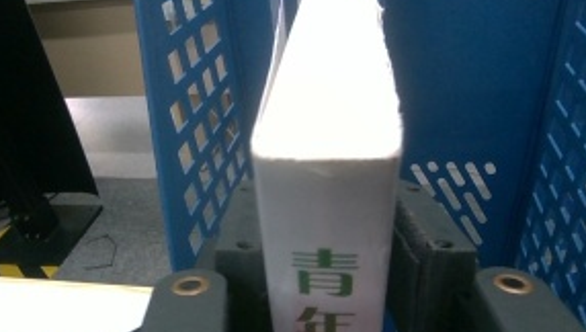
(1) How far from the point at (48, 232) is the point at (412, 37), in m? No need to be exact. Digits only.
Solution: 1.57
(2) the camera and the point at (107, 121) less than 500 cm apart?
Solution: Yep.
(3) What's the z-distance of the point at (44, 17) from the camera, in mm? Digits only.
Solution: 1487
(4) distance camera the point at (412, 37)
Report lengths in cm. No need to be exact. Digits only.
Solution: 23
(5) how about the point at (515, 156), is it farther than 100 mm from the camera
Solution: Yep.
